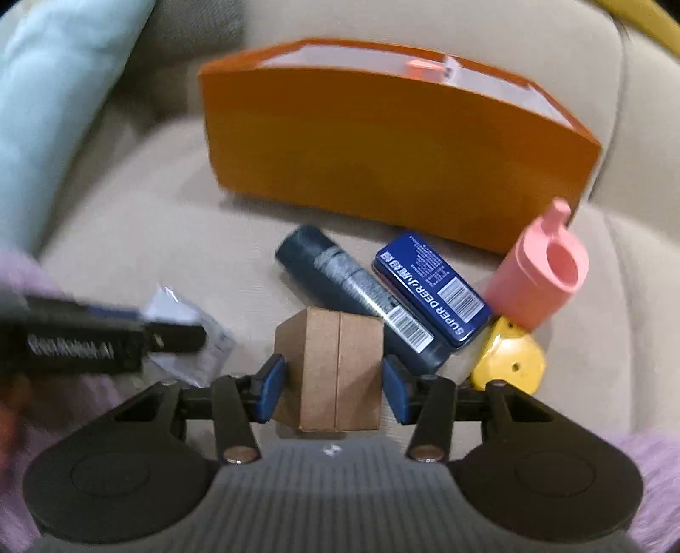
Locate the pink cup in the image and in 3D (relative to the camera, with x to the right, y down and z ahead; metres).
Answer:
(540, 272), at (0.117, -0.010, 0.160)

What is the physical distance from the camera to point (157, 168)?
1.063 ft

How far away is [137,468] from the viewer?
46 mm

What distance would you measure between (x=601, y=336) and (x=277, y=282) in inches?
10.80

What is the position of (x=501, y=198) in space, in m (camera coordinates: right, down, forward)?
(0.111, -0.063, 0.194)

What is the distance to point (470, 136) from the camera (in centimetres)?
16.9

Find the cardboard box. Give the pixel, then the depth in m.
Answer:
(336, 366), 0.118 m

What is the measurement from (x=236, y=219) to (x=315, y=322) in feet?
0.60

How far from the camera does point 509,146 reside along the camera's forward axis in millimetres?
165

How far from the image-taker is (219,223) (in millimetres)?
264

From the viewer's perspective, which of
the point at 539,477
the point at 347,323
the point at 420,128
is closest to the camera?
the point at 539,477

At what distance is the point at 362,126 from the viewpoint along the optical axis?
7.34 inches

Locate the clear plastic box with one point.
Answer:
(216, 343)

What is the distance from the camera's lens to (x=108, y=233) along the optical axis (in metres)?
0.26

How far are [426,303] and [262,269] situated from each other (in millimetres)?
123

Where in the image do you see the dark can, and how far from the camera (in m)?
(353,289), 0.198 m

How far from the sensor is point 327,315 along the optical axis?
0.400 ft

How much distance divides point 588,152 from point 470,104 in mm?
88

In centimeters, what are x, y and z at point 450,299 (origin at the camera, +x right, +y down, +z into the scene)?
(7.4, 0.7, 20.6)

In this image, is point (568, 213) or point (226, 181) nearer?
point (568, 213)

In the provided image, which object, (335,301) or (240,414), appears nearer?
(240,414)
